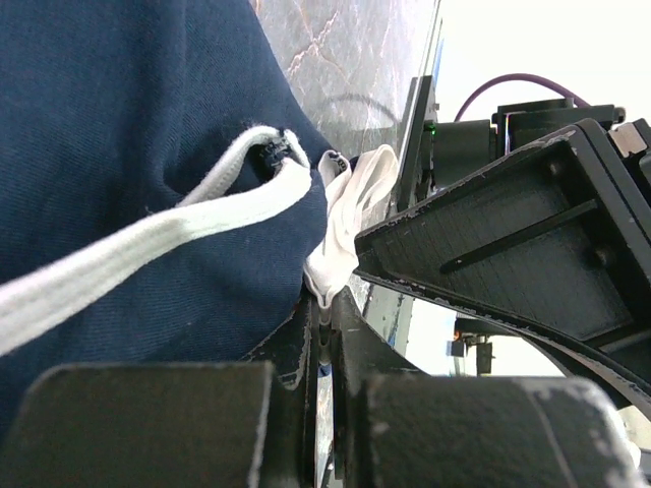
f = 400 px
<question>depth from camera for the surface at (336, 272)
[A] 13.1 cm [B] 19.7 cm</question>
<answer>[A]</answer>
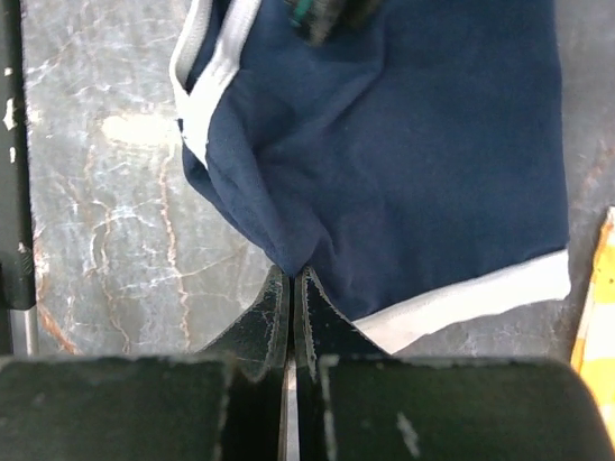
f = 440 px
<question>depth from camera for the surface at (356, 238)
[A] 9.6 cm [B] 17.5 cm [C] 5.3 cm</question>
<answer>[B]</answer>
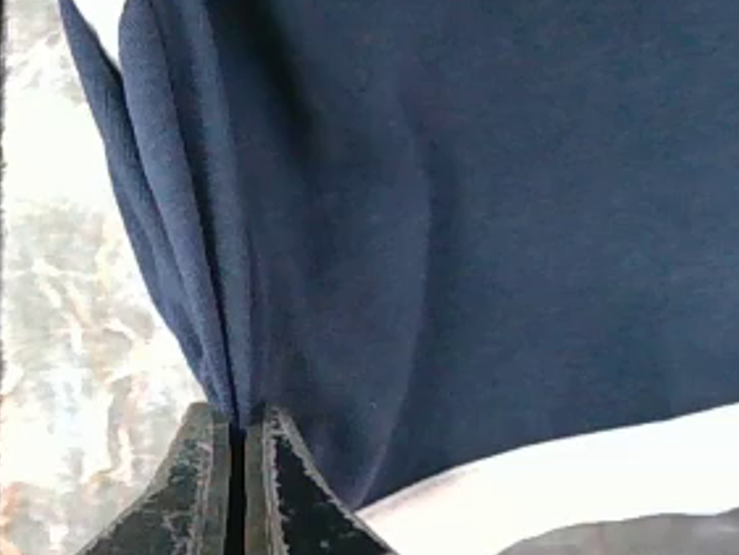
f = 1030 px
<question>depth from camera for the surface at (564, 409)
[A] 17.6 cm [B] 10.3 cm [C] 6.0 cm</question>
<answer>[A]</answer>
